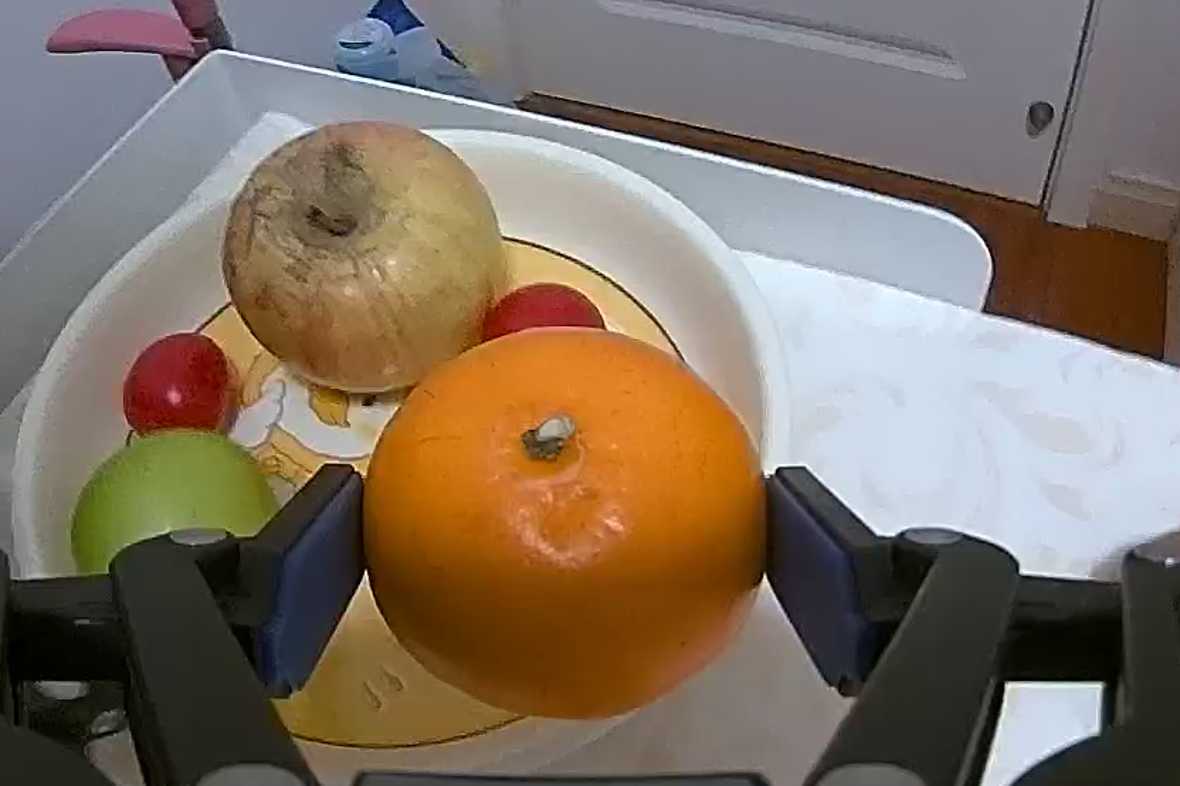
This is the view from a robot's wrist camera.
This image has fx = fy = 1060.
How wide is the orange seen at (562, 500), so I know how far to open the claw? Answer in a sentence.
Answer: Width-wise, the orange seen at (562, 500) comes in at 2.0 in.
